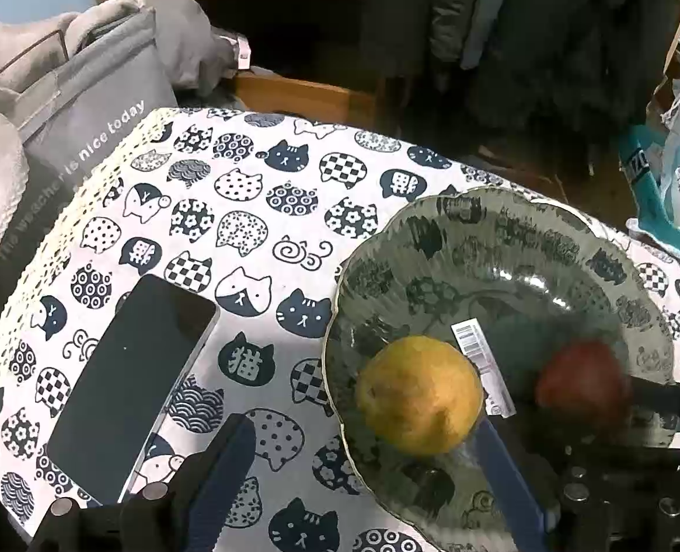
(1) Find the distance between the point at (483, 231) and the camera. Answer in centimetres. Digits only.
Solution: 27.1
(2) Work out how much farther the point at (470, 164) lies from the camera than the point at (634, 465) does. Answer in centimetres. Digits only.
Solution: 62.2
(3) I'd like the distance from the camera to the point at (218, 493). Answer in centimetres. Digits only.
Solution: 7.5
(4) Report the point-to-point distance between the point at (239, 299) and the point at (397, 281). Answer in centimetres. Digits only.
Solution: 11.5
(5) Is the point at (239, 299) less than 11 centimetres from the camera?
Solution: no
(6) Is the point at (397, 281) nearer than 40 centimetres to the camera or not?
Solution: yes
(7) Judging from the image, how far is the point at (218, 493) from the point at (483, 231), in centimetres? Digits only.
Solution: 26.1
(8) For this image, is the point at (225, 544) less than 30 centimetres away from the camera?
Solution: yes
